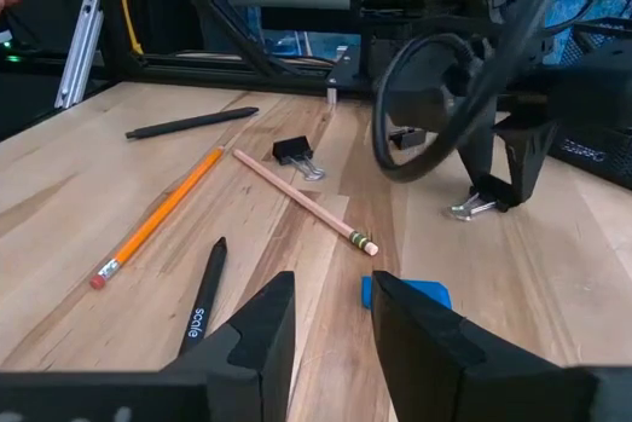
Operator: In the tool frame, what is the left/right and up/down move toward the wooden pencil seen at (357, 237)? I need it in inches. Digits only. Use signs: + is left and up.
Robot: -1, -2
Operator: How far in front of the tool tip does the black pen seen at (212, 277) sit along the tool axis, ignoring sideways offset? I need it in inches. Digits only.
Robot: 4
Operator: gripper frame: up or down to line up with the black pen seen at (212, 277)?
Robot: down
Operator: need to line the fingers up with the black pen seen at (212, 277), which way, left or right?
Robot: left
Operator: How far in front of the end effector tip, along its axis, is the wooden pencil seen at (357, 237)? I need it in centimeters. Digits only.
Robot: 14
